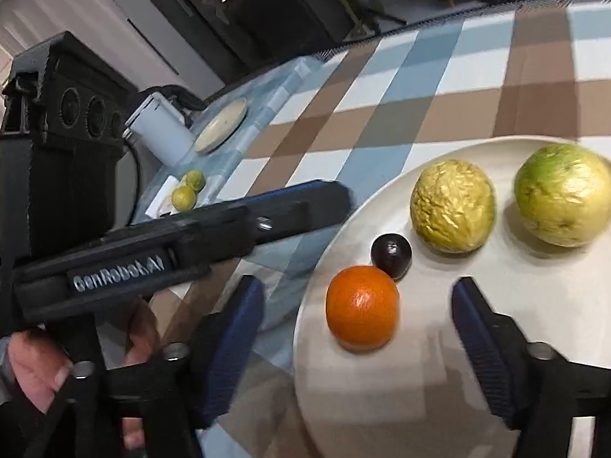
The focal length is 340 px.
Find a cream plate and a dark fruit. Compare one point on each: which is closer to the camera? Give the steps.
Cream plate: at (225, 123), depth ≈ 86.1 cm
Dark fruit: at (392, 254), depth ≈ 17.8 cm
Depths: 17.8 < 86.1
Closer: dark fruit
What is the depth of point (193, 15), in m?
2.16
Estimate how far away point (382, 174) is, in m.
0.27
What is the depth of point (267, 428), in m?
0.18
